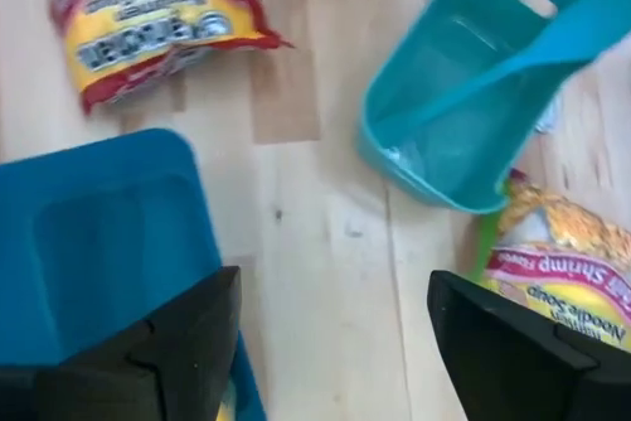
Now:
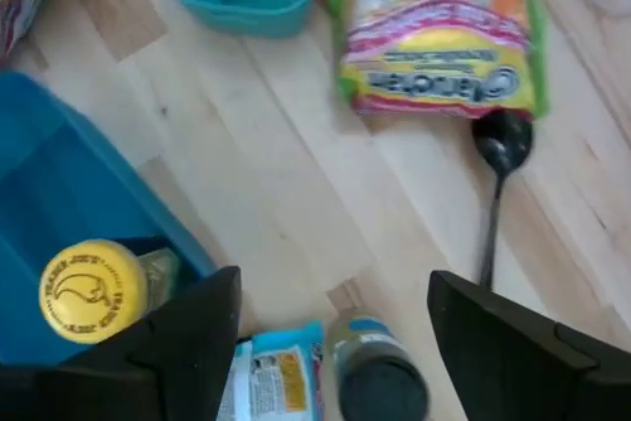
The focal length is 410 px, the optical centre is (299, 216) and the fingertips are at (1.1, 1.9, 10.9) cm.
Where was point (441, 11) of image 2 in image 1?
[595, 274]
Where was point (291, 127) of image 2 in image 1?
[393, 292]
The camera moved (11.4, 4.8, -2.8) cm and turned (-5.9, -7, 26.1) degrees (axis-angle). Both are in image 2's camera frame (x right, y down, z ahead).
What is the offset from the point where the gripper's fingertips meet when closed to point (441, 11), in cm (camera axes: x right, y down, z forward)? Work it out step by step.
Match in image 1: (595, 274)
Lens distortion: small
With the camera's turn undone = (595, 274) rotated by (5.9, 7, -26.1) degrees = (665, 73)
Parallax in x = 665 − 441 = 224 px
Pixels from centre = 665 − 299 = 366 px
Depth = (focal length × move right − pixels from centre × move ahead) ÷ parallax = (410 × 11.4 − 366 × (-2.8)) ÷ 224 = (4674 − (-1024.8)) ÷ 224 = 5698.8 ÷ 224 = 25.4 cm
Right of the camera = (x − centre x) × depth ÷ focal length = (441 − 299) × 25.4 ÷ 410 = 8.8 cm
Down from the camera = (y − centre y) × depth ÷ focal length = (11 − 216) × 25.4 ÷ 410 = -12.7 cm
From the fingertips = (right, down, depth) − fingertips = (8.8, -12.7, 25.4) − (1.1, 1.9, 10.9) = (7.7, -14.6, 14.5) cm
Between the fingers? no
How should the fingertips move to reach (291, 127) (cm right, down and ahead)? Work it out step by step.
Match in image 1: (393, 292)
Lens distortion: small
With the camera's turn undone = (393, 292) rotated by (5.9, 7, -26.1) degrees = (460, 191)
Parallax in x = 460 − 291 = 169 px
Pixels from centre = 460 − 299 = 161 px
Depth = (focal length × move right − pixels from centre × move ahead) ÷ parallax = (410 × 11.4 − 161 × (-2.8)) ÷ 169 = (4674 − (-450.8)) ÷ 169 = 5124.8 ÷ 169 = 30.3 cm
Right of the camera = (x − centre x) × depth ÷ focal length = (291 − 299) × 30.3 ÷ 410 = -0.6 cm
Down from the camera = (y − centre y) × depth ÷ focal length = (127 − 216) × 30.3 ÷ 410 = -6.6 cm
From the fingertips = (right, down, depth) − fingertips = (-0.6, -6.6, 30.3) − (1.1, 1.9, 10.9) = (-1.7, -8.5, 19.4) cm
Between the fingers? no
